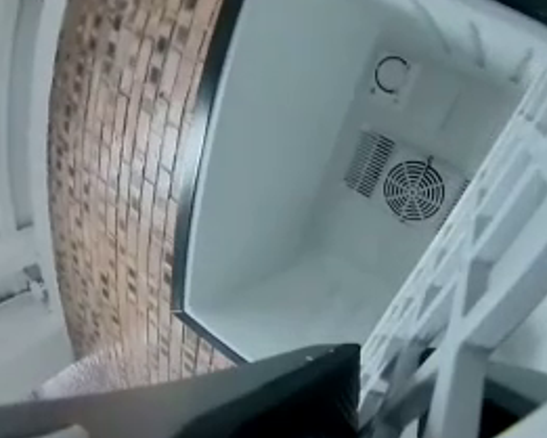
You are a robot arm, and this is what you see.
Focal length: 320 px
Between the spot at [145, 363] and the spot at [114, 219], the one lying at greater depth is the spot at [145, 363].
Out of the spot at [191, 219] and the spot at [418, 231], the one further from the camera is the spot at [418, 231].
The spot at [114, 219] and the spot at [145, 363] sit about 66.3 centimetres from each other.
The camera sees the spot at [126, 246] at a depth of 112.0 centimetres.
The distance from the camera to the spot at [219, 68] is 24.1 centimetres.
